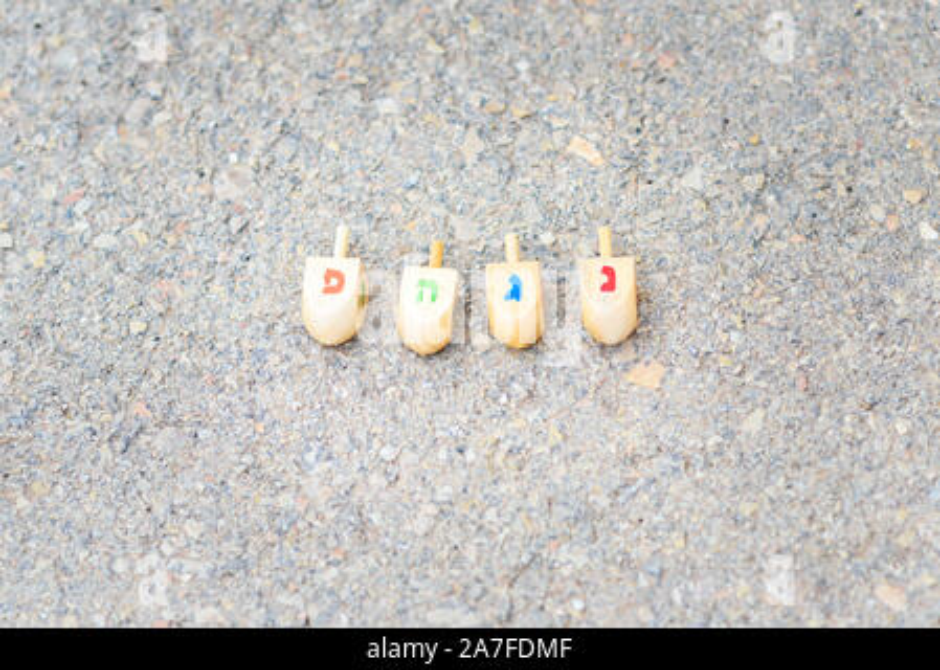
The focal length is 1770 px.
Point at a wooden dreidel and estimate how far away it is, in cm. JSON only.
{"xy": [333, 294], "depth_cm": 57.1}
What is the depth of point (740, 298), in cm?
58.4
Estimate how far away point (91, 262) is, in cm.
60.0
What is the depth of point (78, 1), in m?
0.64
